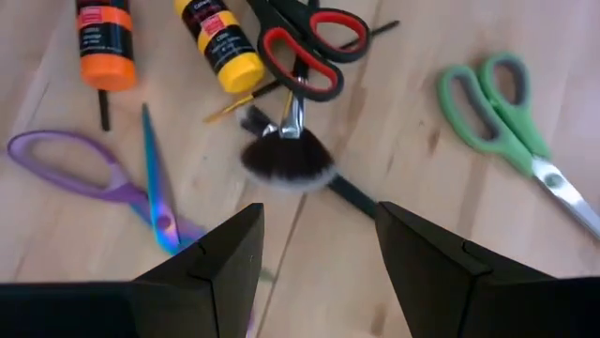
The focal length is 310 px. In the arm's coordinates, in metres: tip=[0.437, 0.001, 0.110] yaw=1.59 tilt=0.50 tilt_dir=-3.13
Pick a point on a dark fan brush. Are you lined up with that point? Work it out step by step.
Dark fan brush: at (286, 160)
Where the gripper would land: (313, 215)
Gap right in the picture ≈ -0.019 m
Gap up in the picture ≈ 0.038 m
Picture right, in the arm's axes = (cos(yaw), sin(yaw)) = (cos(1.59), sin(1.59)) = (-0.019, 1.000)
Picture up, in the arm's axes = (-sin(yaw), cos(yaw)) = (-1.000, -0.019)
Move = gap right × picture right + gap up × picture up = -0.019 × (-0.019, 1.000) + 0.038 × (-1.000, -0.019) = (-0.038, -0.020) m
Target = tip + move = (0.437, 0.001) + (-0.038, -0.020) = (0.399, -0.019) m
Length of the move = √((-0.038)² + (-0.020)²) = 0.043 m
Lined up (within 0.02 m)? 0.043 ≥ 0.02, so no
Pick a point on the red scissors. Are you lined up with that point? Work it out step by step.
Red scissors: at (305, 38)
Where the gripper would land: (313, 215)
Gap right in the picture ≈ -0.007 m
Gap up in the picture ≈ 0.124 m
Picture right, in the arm's axes = (cos(yaw), sin(yaw)) = (cos(1.59), sin(1.59)) = (-0.019, 1.000)
Picture up, in the arm's axes = (-sin(yaw), cos(yaw)) = (-1.000, -0.019)
Move = gap right × picture right + gap up × picture up = -0.007 × (-0.019, 1.000) + 0.124 × (-1.000, -0.019) = (-0.124, -0.009) m
Target = tip + move = (0.437, 0.001) + (-0.124, -0.009) = (0.313, -0.008) m
Length of the move = √((-0.124)² + (-0.009)²) = 0.124 m
Lined up (within 0.02 m)? 0.124 ≥ 0.02, so no
